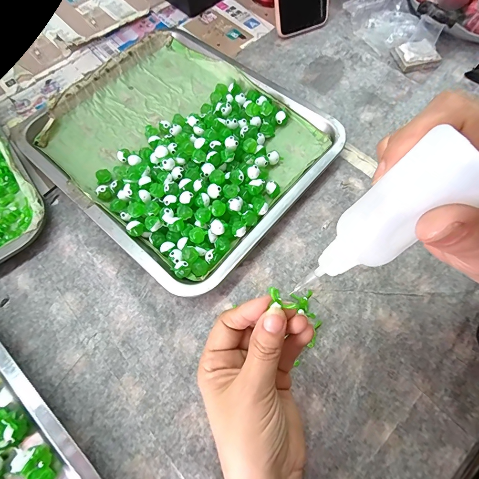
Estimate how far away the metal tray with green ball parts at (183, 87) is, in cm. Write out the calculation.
Endpoints: (84, 78), (258, 244)
Actual span ≈ 27.7 cm
Span in pixels = sqrt((258 - 84)^2 + (244 - 78)^2) = 240 px
Focal length ≈ 290 px
Depth = focal length * actual span / span in pixels = 290 * 27.7 / 240 = 33.5 cm
